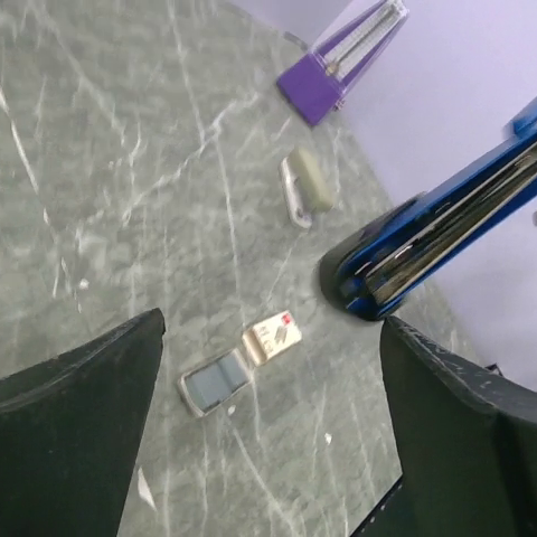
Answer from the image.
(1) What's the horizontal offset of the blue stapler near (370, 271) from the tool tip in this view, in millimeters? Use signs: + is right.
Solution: 34
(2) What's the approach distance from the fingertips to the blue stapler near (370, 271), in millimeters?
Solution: 14
